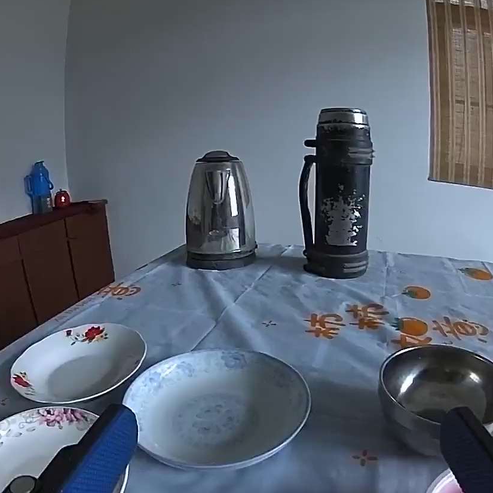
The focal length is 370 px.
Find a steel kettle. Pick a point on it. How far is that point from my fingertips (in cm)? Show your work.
Where the fingertips would meet: at (290, 403), depth ~ 12.9 cm
Steel kettle: at (221, 239), depth ~ 76.0 cm
Ahead = object depth - fingertip depth = 76.0 - 12.9 = 63.1 cm
Right of the fingertips ~ -13.8 cm
Down from the fingertips ~ -16.8 cm
Straight-line distance = sqrt(ahead**2 + right**2 + down**2) = sqrt(63.1**2 + (-13.8)**2 + (-16.8)**2) = 66.7 cm
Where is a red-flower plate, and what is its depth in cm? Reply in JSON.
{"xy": [79, 364], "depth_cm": 39.4}
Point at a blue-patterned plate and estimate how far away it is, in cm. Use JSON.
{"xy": [205, 407], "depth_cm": 34.3}
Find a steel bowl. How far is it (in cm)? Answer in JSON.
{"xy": [424, 382], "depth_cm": 34.0}
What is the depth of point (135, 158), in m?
2.185
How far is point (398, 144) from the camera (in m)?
1.734
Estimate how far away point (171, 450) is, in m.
0.282
